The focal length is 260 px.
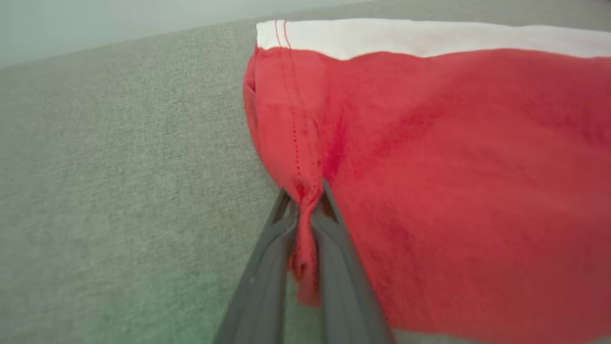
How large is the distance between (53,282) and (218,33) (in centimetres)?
17.0

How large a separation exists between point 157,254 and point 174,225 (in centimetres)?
1.2

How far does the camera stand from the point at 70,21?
30.2 cm

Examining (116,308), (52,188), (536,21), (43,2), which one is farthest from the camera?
(43,2)

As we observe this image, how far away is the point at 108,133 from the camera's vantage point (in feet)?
0.39

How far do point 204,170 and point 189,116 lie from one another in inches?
1.37

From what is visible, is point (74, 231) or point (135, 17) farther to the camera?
point (135, 17)

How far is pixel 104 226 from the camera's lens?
96mm

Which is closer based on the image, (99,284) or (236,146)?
(99,284)

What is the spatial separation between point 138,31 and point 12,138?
28.6 cm

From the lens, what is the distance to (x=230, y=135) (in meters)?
0.12

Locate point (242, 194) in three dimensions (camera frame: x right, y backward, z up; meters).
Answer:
(-0.026, -0.106, -0.009)

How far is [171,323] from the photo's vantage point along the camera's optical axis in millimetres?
83

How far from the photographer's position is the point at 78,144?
0.381 ft

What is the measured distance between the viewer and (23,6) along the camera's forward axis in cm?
27.3

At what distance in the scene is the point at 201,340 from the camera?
0.08m

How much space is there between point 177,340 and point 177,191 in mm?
54

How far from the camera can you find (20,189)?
0.347 ft

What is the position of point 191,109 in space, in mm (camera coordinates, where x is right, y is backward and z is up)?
(-58, -130, 32)

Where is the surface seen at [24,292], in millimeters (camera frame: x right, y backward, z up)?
(-103, -85, -44)

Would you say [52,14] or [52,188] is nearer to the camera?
[52,188]

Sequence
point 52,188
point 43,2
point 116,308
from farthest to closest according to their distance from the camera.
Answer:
point 43,2, point 52,188, point 116,308
